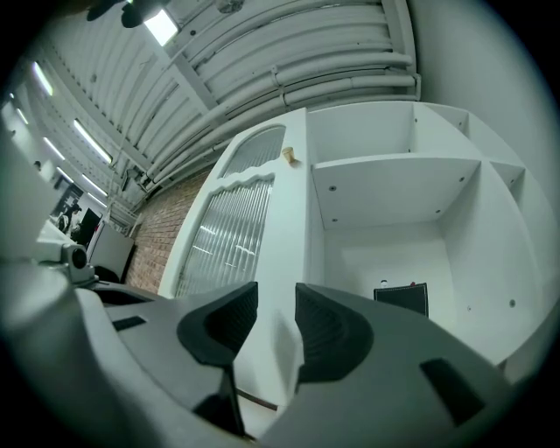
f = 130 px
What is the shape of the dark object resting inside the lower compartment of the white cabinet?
The dark object appears roughly rectangular.
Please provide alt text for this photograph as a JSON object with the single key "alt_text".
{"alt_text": "A fisheye view past two gripper fingers towards a white cabinet in an industrial-looking room with pipes along the ceiling."}
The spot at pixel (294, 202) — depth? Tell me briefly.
Roughly 17.6 cm from the viewpoint.
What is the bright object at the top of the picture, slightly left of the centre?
It is a lit ceiling light.
